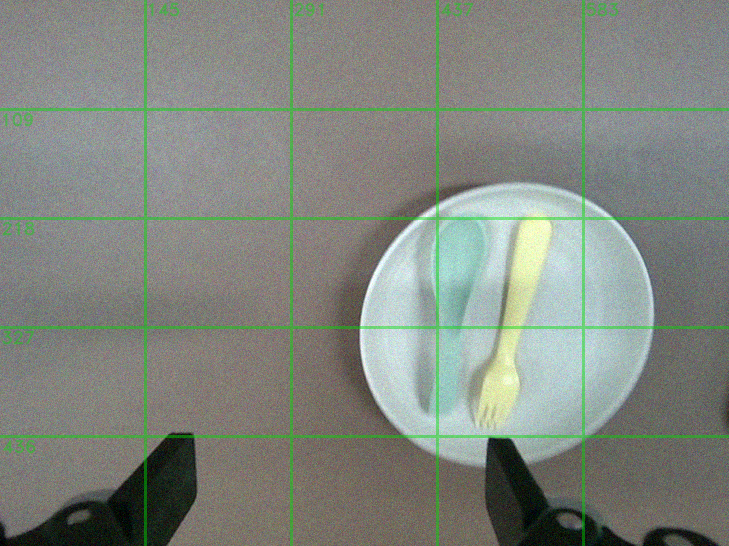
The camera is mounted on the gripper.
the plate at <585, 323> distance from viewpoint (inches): 13.9
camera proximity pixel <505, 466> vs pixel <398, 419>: pixel <505, 466>
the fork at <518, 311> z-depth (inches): 13.6
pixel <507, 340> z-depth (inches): 13.7
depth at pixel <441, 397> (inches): 14.1
